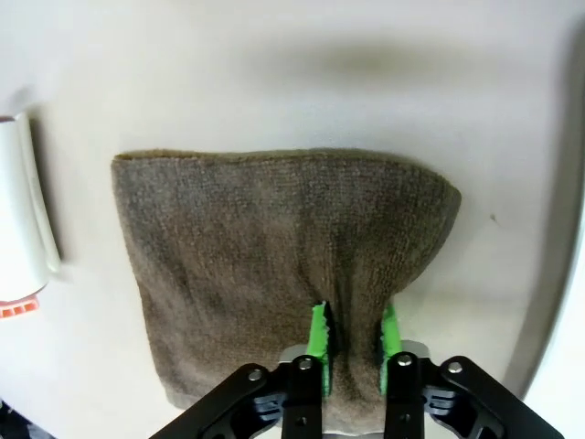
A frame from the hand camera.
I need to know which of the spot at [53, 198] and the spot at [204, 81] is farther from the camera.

The spot at [53, 198], I'd say.

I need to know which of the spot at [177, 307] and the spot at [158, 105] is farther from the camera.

The spot at [177, 307], I'd say.

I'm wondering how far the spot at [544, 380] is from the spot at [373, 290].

It's about 13.6 centimetres.

